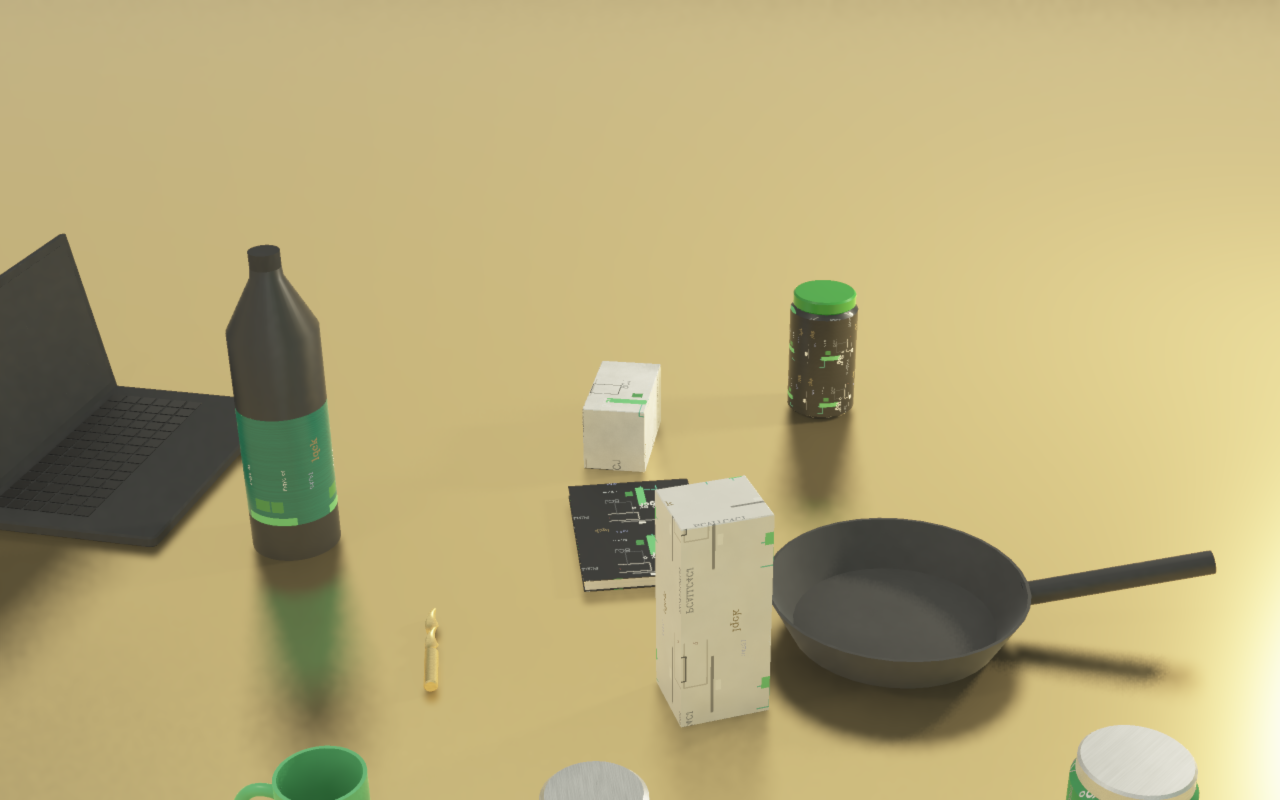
Query: Need the farther of the laptop at (90,424) and the box at (713,599) from the camera. Reply in plain English.
Result: The laptop is the farther one.
Query: With the pan at (924,597) as zero, what's the depth of the point at (115,318)? Reply in plain English.
Result: The point at (115,318) is 0.61 m farther back.
Query: closer one? the point at (572,330) / the point at (154,497)
Reply in plain English.
Result: Looks like the point at (154,497).
Query: Assess if the point at (854,614) is at a larger distance from the camera than the point at (920,460). Answer yes or no.
Result: no
Query: Determine whether the point at (249,431) is positioned at a distance of less than 3 m from the camera. Answer yes or no.
Result: yes
Query: Please determine how far apart the bottle at (282,415) and the laptop at (90,424) are. Reply in plain English.
Result: Roughly 0.42 m.
Query: Give me the range from the camera to the bottle at (282,415). Reply in plain English.
Result: 1.60 m or so.
